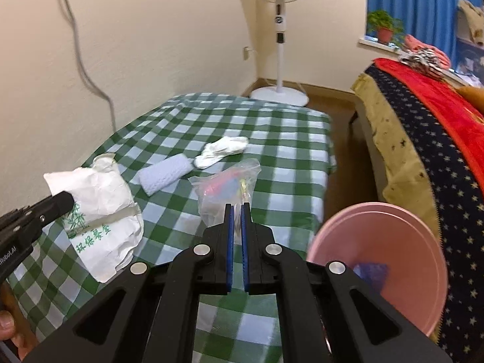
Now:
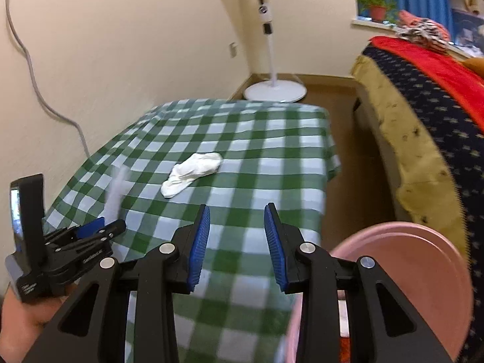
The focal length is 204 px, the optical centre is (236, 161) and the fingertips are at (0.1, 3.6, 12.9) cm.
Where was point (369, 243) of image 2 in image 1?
[351, 218]
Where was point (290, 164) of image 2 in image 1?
[302, 152]
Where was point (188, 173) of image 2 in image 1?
[220, 150]
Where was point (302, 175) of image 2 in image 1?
[312, 161]
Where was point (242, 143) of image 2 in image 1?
[262, 134]
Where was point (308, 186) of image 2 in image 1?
[316, 168]
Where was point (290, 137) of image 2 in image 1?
[301, 133]
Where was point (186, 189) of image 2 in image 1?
[217, 163]
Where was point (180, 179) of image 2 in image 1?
[213, 154]
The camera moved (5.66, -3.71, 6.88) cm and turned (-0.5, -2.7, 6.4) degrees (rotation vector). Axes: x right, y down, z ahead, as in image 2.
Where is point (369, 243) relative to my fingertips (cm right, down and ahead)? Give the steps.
Same point in image 1: (351, 218)
Lens distortion: too large to triangulate
Depth ≈ 19.0 cm
Right of the camera ≈ 15.8 cm
Down from the camera ≈ 9.7 cm
From the fingertips = (right, down, depth) − fingertips = (15.8, 9.7, 19.0) − (0.1, 3.6, 12.9) = (15.7, 6.1, 6.1) cm
Between the fingers? no
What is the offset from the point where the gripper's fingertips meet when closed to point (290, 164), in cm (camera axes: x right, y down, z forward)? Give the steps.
Same point in image 1: (302, 152)
Lens distortion: small
Corrected for the turn = (302, 152) rotated by (0.5, 2.7, -6.4) degrees = (311, 142)
Parallax in y = 142 − 164 = -22 px
Pixels from centre = 142 − 161 = -19 px
Depth = (focal length × move down − pixels from centre × move ahead) ÷ parallax = (204 × (-3.71) − (-19) × 6.88) ÷ (-22) = (-756.84 − (-130.72)) ÷ (-22) = -626.12 ÷ (-22) = 28.5 cm
Right of the camera ≈ 7.8 cm
Down from the camera ≈ 0.4 cm
From the fingertips = (right, down, depth) − fingertips = (7.8, 0.4, 28.5) − (0.1, 3.6, 12.9) = (7.7, -3.2, 15.6) cm
Between the fingers? no
